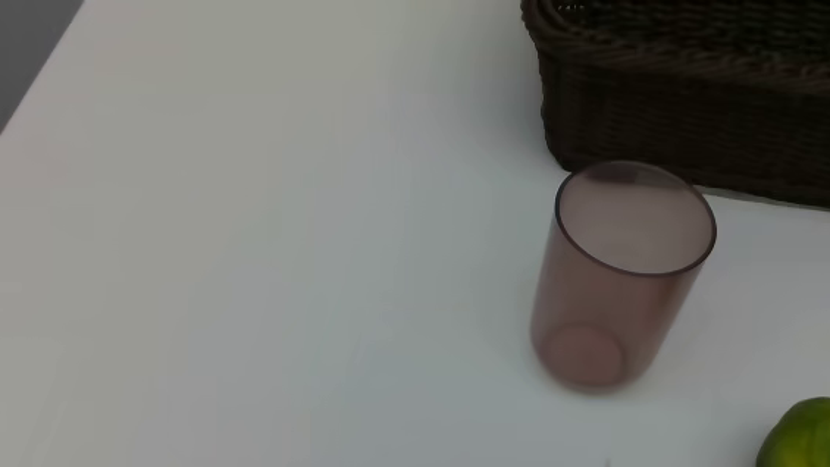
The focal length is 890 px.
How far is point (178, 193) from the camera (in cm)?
48.3
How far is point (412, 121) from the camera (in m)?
0.537
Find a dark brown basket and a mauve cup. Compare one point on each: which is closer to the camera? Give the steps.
Dark brown basket: pixel (804, 102), depth ≈ 45.8 cm
Mauve cup: pixel (632, 238), depth ≈ 40.5 cm
Compare the depths: 40.5 < 45.8
Closer: mauve cup
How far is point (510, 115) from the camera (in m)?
0.551
